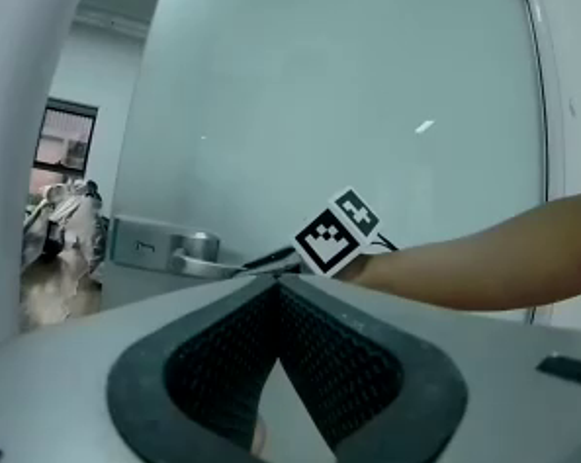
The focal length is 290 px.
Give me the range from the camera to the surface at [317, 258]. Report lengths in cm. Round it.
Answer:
~34 centimetres
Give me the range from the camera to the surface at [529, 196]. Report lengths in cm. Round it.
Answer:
~60 centimetres
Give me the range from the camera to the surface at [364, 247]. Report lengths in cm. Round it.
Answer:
~33 centimetres
